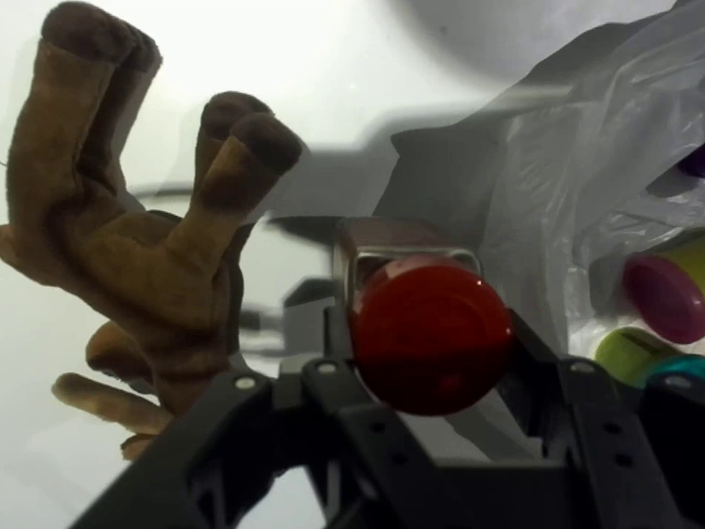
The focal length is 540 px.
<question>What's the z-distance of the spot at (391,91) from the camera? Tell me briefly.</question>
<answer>The spot at (391,91) sits about 0.271m away.</answer>
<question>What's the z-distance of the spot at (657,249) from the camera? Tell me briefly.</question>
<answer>The spot at (657,249) sits about 0.297m away.</answer>
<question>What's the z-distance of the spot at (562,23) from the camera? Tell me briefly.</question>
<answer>The spot at (562,23) sits about 0.270m away.</answer>
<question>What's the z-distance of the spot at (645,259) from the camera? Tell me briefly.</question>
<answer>The spot at (645,259) sits about 0.288m away.</answer>
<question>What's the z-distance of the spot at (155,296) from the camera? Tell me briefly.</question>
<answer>The spot at (155,296) sits about 0.231m away.</answer>
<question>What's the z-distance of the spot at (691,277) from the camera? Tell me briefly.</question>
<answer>The spot at (691,277) sits about 0.271m away.</answer>
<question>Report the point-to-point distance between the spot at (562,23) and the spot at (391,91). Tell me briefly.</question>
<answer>Somewhere around 0.089m.</answer>
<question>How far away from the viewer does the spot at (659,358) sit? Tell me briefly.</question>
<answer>0.281m, roughly.</answer>
